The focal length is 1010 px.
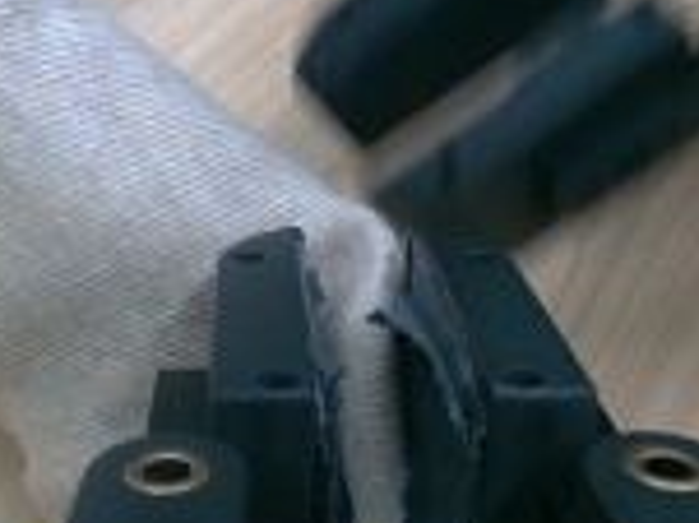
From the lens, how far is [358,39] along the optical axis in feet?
0.44

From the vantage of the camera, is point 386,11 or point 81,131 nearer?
point 81,131

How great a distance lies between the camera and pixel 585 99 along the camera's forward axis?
11.5 cm

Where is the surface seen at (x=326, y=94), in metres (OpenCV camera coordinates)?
(-0.003, -0.022, 0.137)

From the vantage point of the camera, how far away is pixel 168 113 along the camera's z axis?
3.68 inches

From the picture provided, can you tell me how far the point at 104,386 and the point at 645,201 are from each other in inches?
4.65

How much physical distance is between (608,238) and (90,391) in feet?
0.35

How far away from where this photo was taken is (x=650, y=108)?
4.71 inches

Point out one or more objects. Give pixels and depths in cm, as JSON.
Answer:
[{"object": "cloth", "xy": [20, 219], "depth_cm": 9.1}]

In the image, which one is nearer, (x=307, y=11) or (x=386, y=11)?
(x=386, y=11)

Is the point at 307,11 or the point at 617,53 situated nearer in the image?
the point at 617,53

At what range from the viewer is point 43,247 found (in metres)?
0.09

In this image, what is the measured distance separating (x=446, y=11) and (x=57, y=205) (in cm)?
6.7

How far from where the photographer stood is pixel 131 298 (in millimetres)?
94

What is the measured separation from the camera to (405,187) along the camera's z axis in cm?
12.0

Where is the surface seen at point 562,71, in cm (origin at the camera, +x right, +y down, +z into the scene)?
(2.4, -2.1, 11.6)

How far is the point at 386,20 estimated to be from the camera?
13.4 cm
